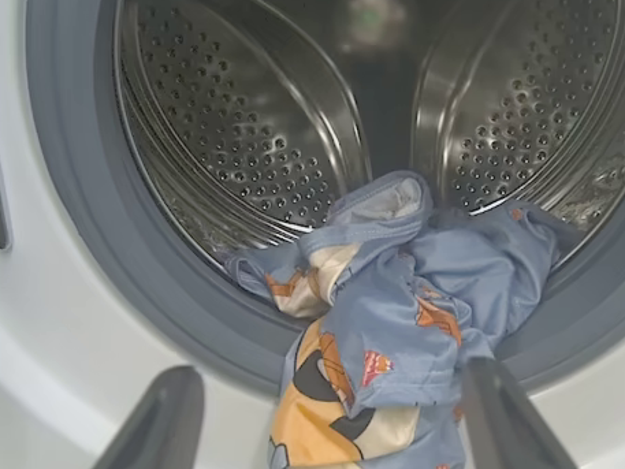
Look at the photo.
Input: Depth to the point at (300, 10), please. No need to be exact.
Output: 57 cm
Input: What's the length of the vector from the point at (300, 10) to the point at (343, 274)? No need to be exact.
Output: 30 cm
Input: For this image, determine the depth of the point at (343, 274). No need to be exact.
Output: 37 cm
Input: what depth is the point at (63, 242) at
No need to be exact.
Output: 31 cm
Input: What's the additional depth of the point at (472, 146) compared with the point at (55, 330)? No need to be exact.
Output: 29 cm
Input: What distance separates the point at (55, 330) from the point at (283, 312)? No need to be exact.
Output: 13 cm
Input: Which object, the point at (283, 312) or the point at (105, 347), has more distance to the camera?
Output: The point at (283, 312)
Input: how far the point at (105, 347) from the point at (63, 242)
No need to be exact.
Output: 6 cm
